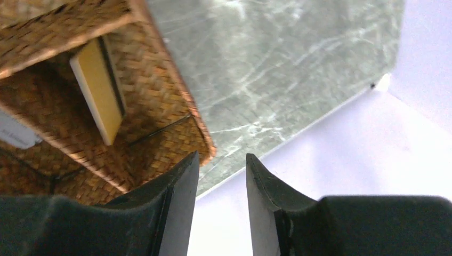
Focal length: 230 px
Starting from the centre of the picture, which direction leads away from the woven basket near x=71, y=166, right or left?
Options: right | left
right
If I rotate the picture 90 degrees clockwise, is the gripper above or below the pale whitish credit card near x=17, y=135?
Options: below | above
below
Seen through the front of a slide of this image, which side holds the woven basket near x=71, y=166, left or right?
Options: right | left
left
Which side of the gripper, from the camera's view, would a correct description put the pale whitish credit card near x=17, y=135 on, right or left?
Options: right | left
left
